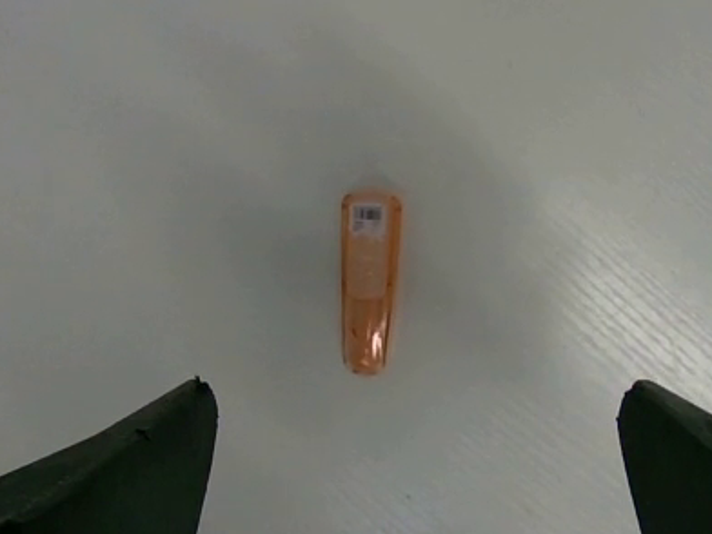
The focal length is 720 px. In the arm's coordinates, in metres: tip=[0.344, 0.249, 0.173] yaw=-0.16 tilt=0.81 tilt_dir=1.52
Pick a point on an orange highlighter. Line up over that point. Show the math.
Orange highlighter: at (367, 286)
Where the gripper would land: (465, 316)
Error right in the image: about -0.043 m
Error up in the image: about 0.014 m
Image right, in the arm's axes = (cos(yaw), sin(yaw)) = (cos(-0.16), sin(-0.16)) = (0.987, -0.159)
Image up, in the arm's axes = (-sin(yaw), cos(yaw)) = (0.159, 0.987)
Move = error right * image right + error up * image up = -0.043 * (0.987, -0.159) + 0.014 * (0.159, 0.987) = (-0.040, 0.021) m
Goal = tip + move = (0.344, 0.249) + (-0.040, 0.021) = (0.304, 0.270) m
Distance to move = sqrt((-0.040)^2 + 0.021^2) = 0.045 m
Lined up before moving (within 0.02 m)? 0.045 >= 0.02, so no
